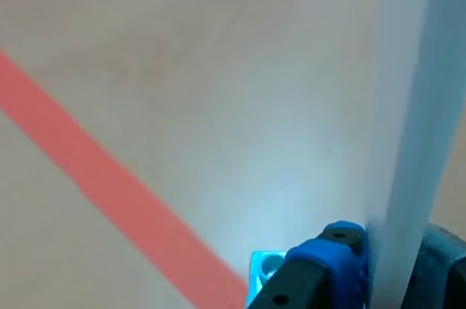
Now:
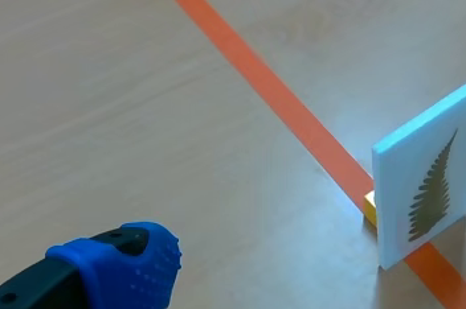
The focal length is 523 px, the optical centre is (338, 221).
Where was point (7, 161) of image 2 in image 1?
out of view
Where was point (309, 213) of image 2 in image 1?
out of view
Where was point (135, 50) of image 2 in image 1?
out of view
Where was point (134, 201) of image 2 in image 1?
out of view
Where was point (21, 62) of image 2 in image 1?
out of view
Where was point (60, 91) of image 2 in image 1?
out of view
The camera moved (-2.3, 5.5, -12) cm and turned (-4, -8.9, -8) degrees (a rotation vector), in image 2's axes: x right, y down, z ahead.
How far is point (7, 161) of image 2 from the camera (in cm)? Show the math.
Match in image 1: out of view, so can't triangulate
Depth by eye ~ 33.0 cm
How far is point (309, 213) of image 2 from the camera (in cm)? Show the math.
Match in image 1: out of view, so can't triangulate
Depth by eye ~ 30.4 cm
